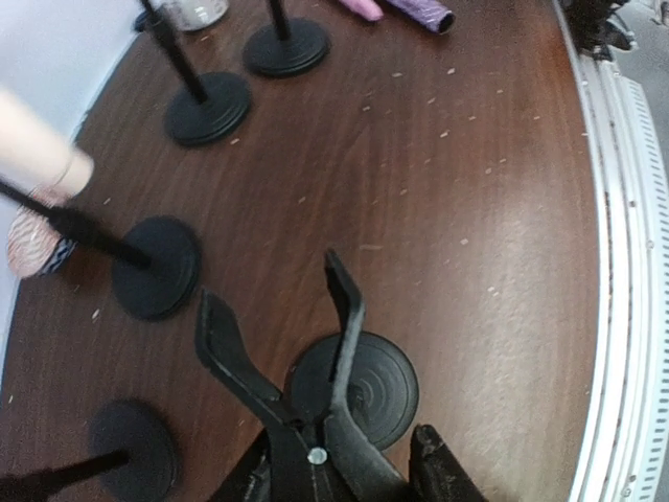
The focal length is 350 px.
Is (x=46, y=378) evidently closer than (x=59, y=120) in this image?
Yes

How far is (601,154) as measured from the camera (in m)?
0.33

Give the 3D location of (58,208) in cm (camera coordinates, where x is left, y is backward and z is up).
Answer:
(19.8, -18.6, 3.7)

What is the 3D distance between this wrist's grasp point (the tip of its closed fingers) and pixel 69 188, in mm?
194

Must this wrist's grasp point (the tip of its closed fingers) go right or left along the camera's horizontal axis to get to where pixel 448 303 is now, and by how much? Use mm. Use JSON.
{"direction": "right", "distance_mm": 92}

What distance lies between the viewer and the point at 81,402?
11.76 inches

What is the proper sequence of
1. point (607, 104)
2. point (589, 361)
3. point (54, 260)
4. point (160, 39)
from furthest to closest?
point (607, 104), point (54, 260), point (589, 361), point (160, 39)

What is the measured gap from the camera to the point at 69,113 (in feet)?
1.33

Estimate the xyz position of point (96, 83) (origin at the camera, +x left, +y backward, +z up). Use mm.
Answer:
(416, -438, 300)

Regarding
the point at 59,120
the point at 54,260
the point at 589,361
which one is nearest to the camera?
the point at 589,361

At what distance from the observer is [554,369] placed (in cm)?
27.9

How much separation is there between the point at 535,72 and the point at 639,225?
0.767 ft

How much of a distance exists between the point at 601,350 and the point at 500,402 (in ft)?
0.40

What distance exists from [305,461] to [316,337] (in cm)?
24.1

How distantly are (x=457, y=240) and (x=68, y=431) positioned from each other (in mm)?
480

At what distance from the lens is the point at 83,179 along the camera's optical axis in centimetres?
16.1

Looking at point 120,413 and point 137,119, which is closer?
point 120,413

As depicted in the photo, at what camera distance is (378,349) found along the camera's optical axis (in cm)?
27.6

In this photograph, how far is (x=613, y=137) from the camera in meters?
0.34

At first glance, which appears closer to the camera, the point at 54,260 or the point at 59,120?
the point at 54,260

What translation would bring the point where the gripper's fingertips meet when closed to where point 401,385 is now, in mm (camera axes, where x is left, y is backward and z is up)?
(-45, -177, -47)

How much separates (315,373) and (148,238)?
0.705 feet

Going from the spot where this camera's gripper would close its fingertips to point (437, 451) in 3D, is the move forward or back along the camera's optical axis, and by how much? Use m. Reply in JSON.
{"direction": "back", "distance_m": 0.024}

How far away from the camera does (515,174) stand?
0.33m

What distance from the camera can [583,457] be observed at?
25.2 cm

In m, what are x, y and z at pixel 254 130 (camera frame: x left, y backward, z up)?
(0.101, -0.369, 0.148)

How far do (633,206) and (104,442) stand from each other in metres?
0.64
